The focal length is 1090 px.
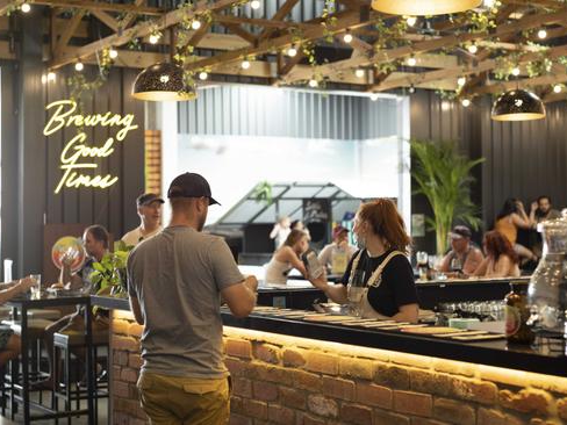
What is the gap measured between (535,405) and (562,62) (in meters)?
10.2

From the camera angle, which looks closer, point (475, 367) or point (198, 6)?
point (475, 367)

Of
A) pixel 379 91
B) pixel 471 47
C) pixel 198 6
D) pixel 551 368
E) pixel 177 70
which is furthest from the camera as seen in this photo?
pixel 379 91

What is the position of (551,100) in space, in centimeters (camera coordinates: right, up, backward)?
(398, 167, -1613)

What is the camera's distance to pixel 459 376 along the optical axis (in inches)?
148

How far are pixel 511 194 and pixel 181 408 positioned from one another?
1304 cm

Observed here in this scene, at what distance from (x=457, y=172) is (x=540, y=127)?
2206 millimetres

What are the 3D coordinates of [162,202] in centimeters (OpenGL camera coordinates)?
(-93, 8, -837)

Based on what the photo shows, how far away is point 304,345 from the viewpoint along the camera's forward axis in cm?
456

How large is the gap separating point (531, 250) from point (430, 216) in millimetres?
1530

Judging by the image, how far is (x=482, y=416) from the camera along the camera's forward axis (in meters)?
3.68

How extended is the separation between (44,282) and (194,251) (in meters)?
8.49

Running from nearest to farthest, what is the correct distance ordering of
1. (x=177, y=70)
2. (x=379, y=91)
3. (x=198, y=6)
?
(x=177, y=70) → (x=198, y=6) → (x=379, y=91)

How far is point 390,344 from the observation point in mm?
3917

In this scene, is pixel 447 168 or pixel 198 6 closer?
pixel 198 6

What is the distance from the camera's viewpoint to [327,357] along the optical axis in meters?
4.42

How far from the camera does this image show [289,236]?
433 inches

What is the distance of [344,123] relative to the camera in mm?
20541

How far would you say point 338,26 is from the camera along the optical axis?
9632 millimetres

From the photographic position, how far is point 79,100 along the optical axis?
12.7 m

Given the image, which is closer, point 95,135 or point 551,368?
point 551,368

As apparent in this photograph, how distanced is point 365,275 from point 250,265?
12994 millimetres

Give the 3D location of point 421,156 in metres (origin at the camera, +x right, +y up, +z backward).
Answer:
(1.94, 0.79, -15.36)
